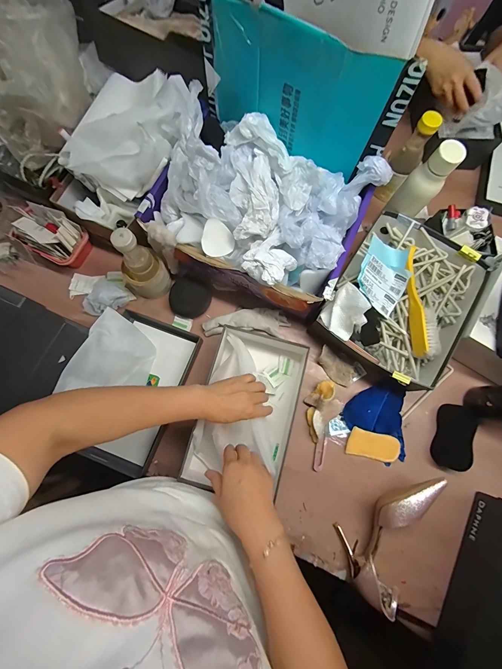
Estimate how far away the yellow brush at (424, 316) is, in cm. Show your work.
Edge pixels: (411, 246), (428, 360)
Actual span parallel to the image plane ≈ 23.7 cm
Span in pixels = √((428 − 411)² + (360 − 246)²) = 115 px
Focal length ≈ 290 px
Depth = focal length × actual span / span in pixels = 290 × 23.7 / 115 = 59.8 cm
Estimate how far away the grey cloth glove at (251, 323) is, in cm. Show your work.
Edge pixels: (202, 324), (290, 325)
Actual span parallel to the image plane ≈ 19.8 cm
Span in pixels = √((290 − 202)² + (325 − 324)²) = 88 px
Depth = focal length × actual span / span in pixels = 290 × 19.8 / 88 = 65.2 cm
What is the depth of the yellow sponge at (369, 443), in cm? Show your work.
Edge pixels: (347, 439), (400, 452)
Actual span parallel to the image plane ≈ 11.2 cm
Span in pixels = √((400 − 347)² + (452 − 439)²) = 55 px
Depth = focal length × actual span / span in pixels = 290 × 11.2 / 55 = 59.1 cm
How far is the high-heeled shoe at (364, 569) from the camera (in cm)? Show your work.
Edge pixels: (443, 478), (389, 620)
Actual span parallel to the image plane ≈ 27.3 cm
Span in pixels = √((443 − 389)² + (620 − 478)²) = 152 px
Depth = focal length × actual span / span in pixels = 290 × 27.3 / 152 = 52.1 cm
